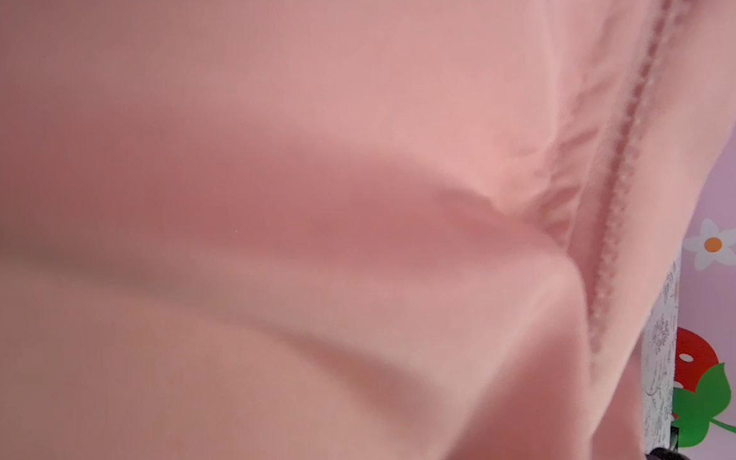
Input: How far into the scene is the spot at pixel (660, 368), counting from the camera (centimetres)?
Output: 43.5 cm
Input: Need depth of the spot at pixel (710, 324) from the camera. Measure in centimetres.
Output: 55.0 cm
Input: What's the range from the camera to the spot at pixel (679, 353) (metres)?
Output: 0.570 m
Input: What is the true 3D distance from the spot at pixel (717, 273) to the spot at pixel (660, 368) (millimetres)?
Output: 207 mm
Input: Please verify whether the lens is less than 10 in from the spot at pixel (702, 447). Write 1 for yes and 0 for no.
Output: 0
